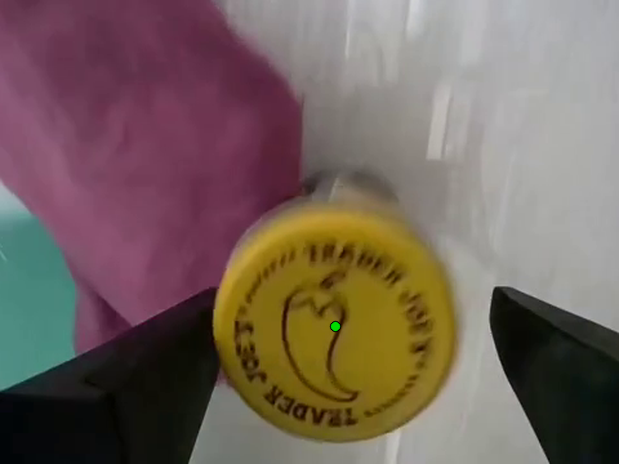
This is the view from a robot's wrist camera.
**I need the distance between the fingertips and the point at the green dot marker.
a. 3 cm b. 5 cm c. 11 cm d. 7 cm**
a

